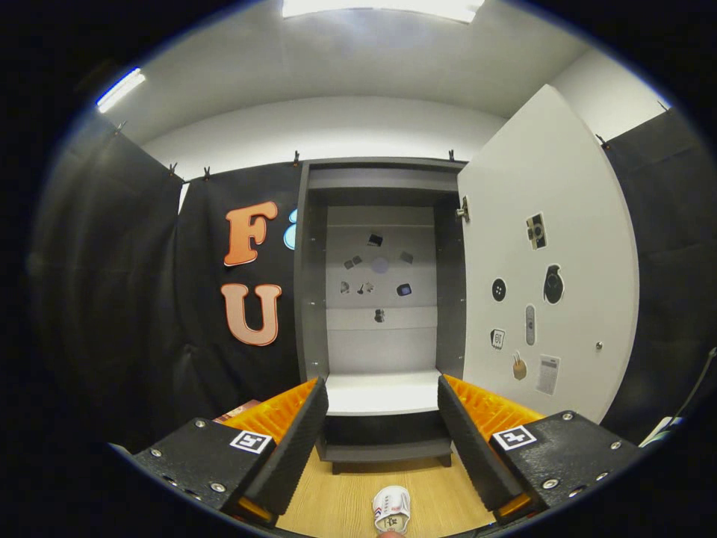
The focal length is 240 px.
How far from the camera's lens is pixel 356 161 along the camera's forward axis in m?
0.51

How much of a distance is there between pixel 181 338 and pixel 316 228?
93.0 centimetres

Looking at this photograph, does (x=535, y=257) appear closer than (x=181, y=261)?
Yes

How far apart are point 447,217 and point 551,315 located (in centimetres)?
48.6

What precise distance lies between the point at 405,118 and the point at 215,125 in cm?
135.0

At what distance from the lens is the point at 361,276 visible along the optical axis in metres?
0.79

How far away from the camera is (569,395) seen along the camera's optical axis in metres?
0.15

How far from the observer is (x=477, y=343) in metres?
0.41

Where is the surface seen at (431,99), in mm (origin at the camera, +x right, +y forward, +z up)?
(481, 1313, 1447)

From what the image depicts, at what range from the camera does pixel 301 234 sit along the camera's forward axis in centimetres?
46.5

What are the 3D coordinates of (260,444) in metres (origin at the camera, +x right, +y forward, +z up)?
(-0.039, 0.062, -0.073)

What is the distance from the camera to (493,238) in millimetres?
366

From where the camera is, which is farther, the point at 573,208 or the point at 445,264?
the point at 445,264

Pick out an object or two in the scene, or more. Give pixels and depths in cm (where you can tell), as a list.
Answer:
- shoe (392,509)
- door (571,246): 18.2 cm
- cabinet (381,300): 77.2 cm

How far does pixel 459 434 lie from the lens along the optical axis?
0.08 meters

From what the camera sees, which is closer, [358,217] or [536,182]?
[536,182]

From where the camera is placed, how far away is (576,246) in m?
0.17

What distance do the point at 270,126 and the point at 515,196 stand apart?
151.9cm
